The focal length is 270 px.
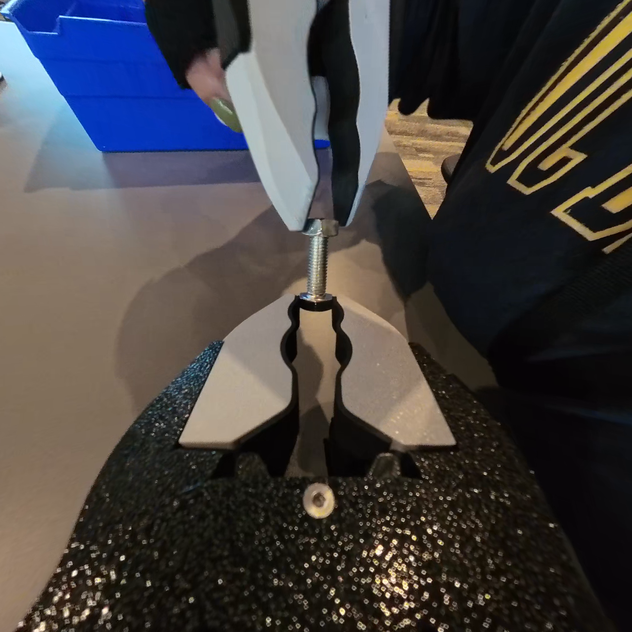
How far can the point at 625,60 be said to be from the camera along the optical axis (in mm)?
107

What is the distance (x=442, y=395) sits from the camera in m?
0.076

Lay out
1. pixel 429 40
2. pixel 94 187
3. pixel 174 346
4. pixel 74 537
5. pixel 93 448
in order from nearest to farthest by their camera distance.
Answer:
pixel 74 537 → pixel 93 448 → pixel 174 346 → pixel 429 40 → pixel 94 187

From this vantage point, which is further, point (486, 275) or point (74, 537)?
point (486, 275)

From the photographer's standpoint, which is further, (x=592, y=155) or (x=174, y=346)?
(x=174, y=346)

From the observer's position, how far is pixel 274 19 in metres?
0.080

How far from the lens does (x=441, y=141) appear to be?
205.8 cm

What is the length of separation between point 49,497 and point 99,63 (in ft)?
1.052

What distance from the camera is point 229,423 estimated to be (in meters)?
0.067

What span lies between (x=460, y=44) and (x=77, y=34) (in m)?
0.303

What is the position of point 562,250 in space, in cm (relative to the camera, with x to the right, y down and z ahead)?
(11.3, -3.0, 12.2)

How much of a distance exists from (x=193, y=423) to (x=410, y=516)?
5.3 cm

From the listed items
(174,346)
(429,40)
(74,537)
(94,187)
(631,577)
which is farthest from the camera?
(94,187)

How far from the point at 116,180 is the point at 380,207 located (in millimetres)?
272

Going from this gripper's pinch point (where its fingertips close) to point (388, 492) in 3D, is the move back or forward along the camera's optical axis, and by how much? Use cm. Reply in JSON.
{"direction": "back", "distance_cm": 9.3}

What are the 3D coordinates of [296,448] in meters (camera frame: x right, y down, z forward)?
(-0.011, 0.076, 0.152)

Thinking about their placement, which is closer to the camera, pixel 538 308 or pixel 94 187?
pixel 538 308

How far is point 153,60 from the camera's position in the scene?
0.231m

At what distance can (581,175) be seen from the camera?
118 mm

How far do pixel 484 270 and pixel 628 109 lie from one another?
8.0 cm

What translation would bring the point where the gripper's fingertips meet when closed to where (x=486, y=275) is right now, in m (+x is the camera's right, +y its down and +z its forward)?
(0.099, -0.014, 0.011)

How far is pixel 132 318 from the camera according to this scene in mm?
185

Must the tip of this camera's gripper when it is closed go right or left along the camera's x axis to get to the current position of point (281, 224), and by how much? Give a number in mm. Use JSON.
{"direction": "left", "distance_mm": 34}

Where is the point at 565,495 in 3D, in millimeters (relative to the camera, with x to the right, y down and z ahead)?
(119, 86, 126)

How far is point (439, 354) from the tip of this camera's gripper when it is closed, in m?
0.114

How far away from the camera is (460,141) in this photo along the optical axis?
2.113 m

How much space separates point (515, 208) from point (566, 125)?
3.8 cm
